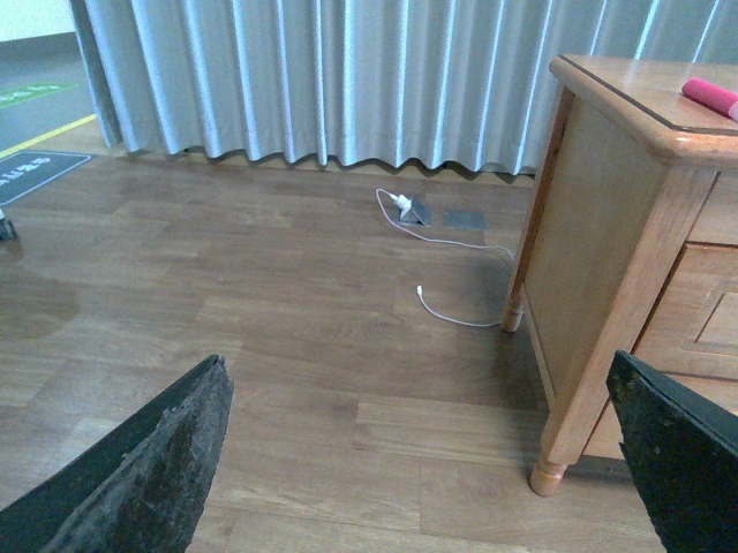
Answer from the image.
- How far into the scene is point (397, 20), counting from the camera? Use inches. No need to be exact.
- About 56 inches.
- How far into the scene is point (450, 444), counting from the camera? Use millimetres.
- Somewhere near 732 millimetres.
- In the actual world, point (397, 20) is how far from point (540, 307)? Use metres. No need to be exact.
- About 1.12 metres.
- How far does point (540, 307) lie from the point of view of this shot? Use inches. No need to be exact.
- Depth: 30 inches.
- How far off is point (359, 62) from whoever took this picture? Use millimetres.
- Maybe 1531 millimetres.
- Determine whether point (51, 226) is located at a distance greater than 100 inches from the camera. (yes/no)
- No
